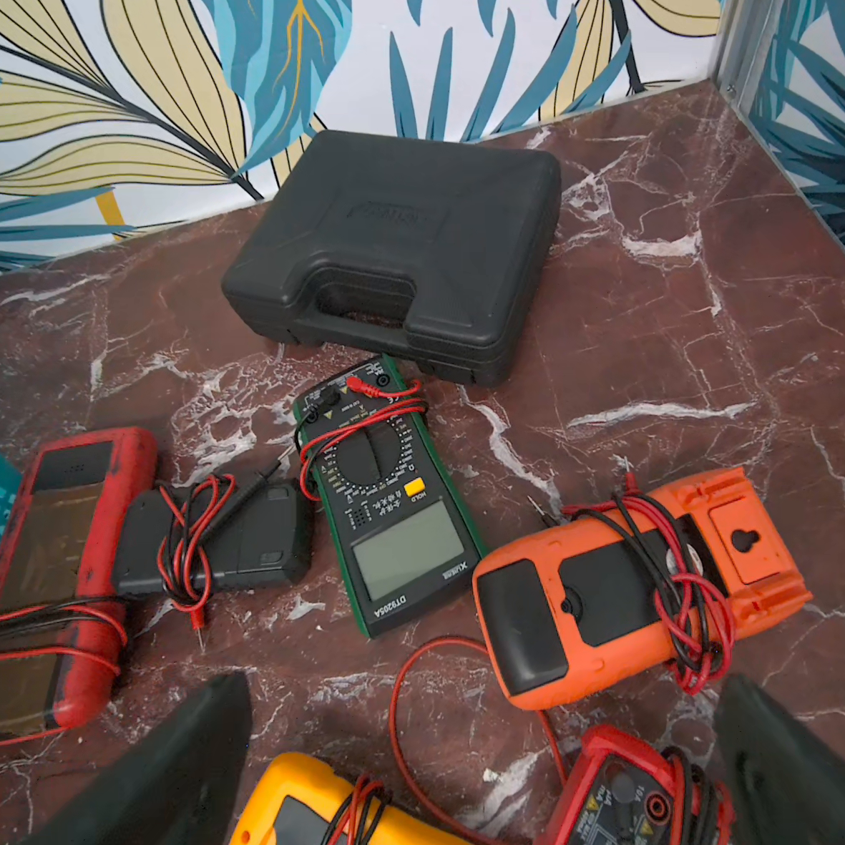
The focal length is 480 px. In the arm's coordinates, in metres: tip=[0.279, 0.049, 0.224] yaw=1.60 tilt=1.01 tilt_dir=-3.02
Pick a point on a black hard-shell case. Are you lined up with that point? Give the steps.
Black hard-shell case: at (393, 245)
Spot straight below the gripper: (526, 720)
Error right in the image ≈ -0.084 m
Error up in the image ≈ 0.287 m
Image right, in the arm's axes = (cos(yaw), sin(yaw)) = (cos(1.60), sin(1.60)) = (-0.029, 1.000)
Image up, in the arm's axes = (-sin(yaw), cos(yaw)) = (-1.000, -0.029)
Move = error right × image right + error up × image up = -0.084 × (-0.029, 1.000) + 0.287 × (-1.000, -0.029) = (-0.285, -0.092) m
New position = tip + move = (0.279, 0.049) + (-0.285, -0.092) = (-0.006, -0.043) m
Length of the move = √((-0.285)² + (-0.092)²) = 0.299 m
Lined up (within 0.02 m)? 0.299 ≥ 0.02, so no
